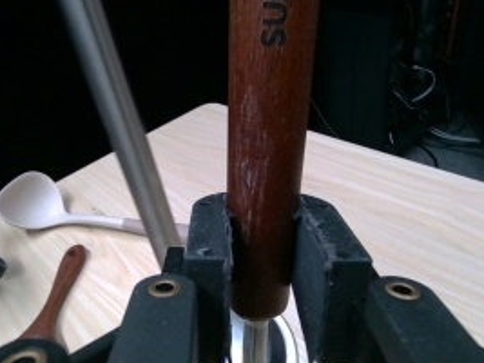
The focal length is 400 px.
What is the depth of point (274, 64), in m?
0.077
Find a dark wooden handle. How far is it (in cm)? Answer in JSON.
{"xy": [276, 2], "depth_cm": 7.3}
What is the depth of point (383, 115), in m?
1.389
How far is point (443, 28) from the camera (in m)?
1.574
